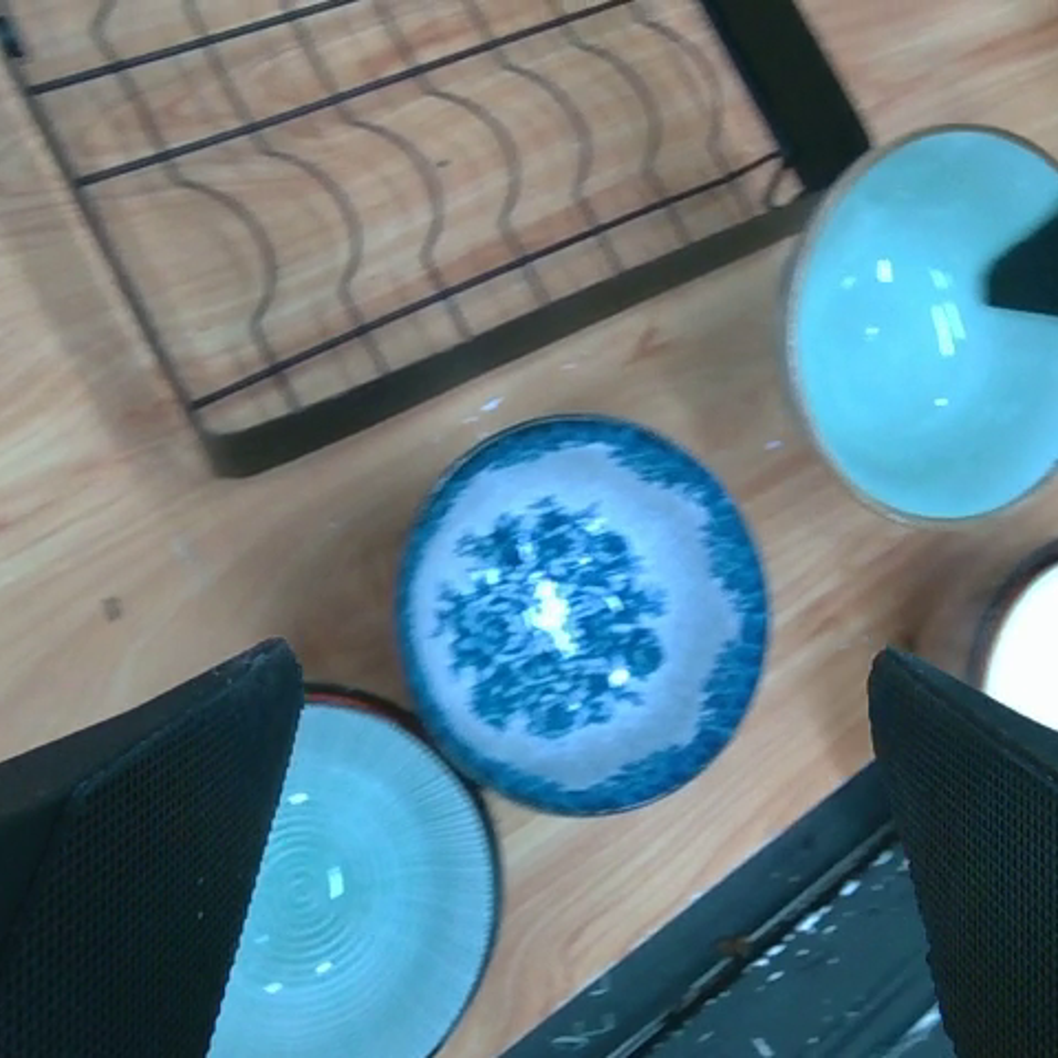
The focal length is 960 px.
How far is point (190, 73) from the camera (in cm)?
37.7
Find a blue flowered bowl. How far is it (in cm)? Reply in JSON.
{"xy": [585, 605], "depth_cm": 33.0}
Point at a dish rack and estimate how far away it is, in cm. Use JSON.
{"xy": [395, 181], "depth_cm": 39.3}
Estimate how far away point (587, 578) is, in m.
0.331
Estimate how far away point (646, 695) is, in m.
0.321
